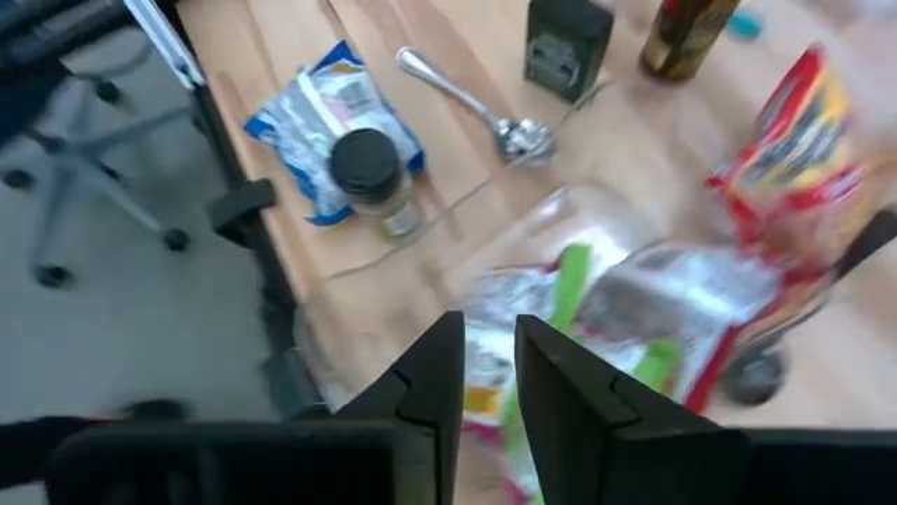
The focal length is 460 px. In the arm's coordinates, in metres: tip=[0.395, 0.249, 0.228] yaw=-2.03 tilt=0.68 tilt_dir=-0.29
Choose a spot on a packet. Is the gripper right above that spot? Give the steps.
Packet: pixel (328, 104)
Going straight down, the gripper lands at: (507, 377)
Error right in the picture: about -0.127 m
Error up in the picture: about 0.199 m
Picture right, in the arm's axes = (cos(yaw), sin(yaw)) = (cos(-2.03), sin(-2.03)) = (-0.443, -0.896)
Picture up, in the arm's axes = (-sin(yaw), cos(yaw)) = (0.896, -0.443)
Move = error right * picture right + error up * picture up = -0.127 * (-0.443, -0.896) + 0.199 * (0.896, -0.443) = (0.235, 0.026) m
Goal = tip + move = (0.395, 0.249) + (0.235, 0.026) = (0.630, 0.275) m
Distance to move = sqrt(0.235^2 + 0.026^2) = 0.236 m
Lined up (within 0.02 m)? 0.236 >= 0.02, so no
